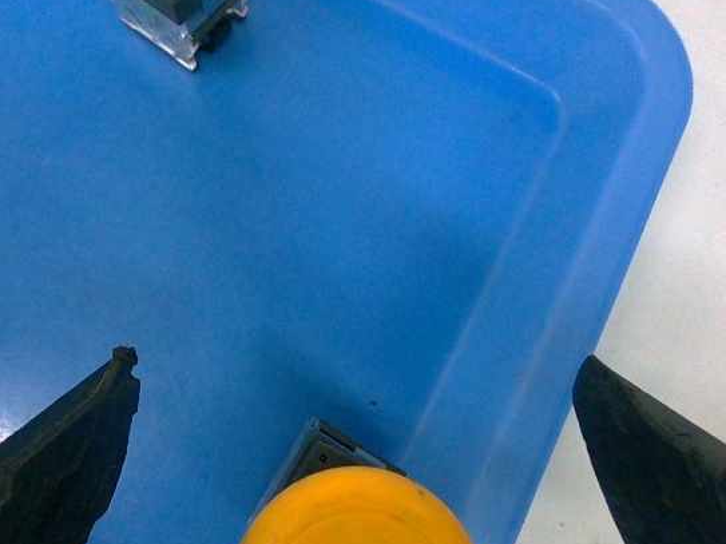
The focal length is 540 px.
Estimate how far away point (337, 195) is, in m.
0.173
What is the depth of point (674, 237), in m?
0.178
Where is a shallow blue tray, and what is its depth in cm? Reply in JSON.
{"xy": [567, 255], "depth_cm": 14.6}
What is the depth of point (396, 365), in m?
0.160
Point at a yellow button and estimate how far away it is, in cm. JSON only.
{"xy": [353, 516], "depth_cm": 7.6}
